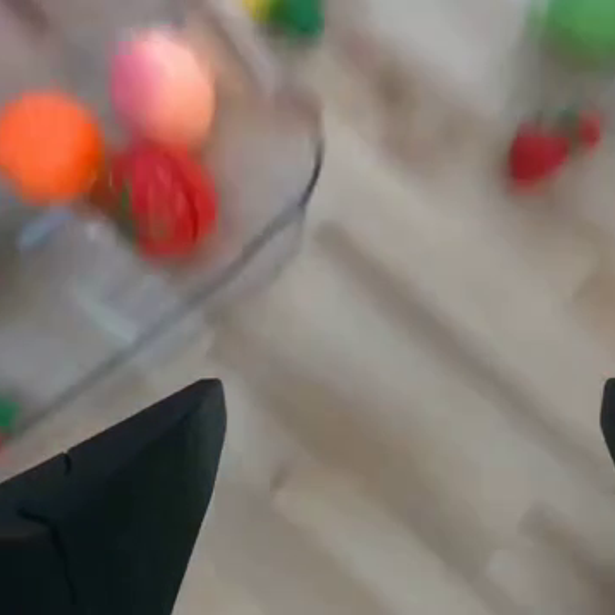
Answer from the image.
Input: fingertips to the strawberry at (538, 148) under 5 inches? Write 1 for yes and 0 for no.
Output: 0
